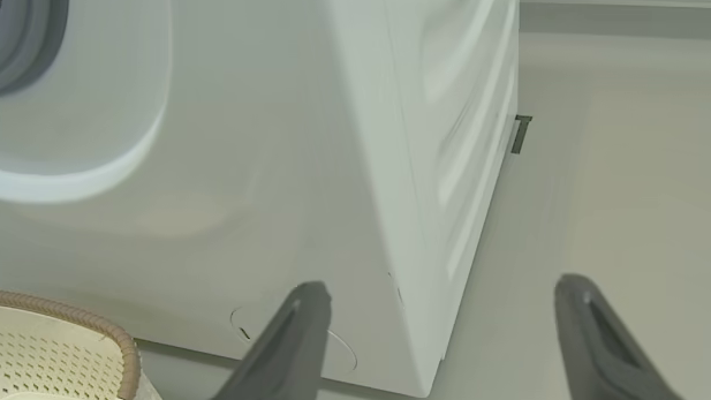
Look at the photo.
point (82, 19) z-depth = 317 mm.
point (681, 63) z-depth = 782 mm.
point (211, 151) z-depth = 326 mm.
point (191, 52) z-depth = 278 mm.
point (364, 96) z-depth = 271 mm.
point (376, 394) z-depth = 523 mm.
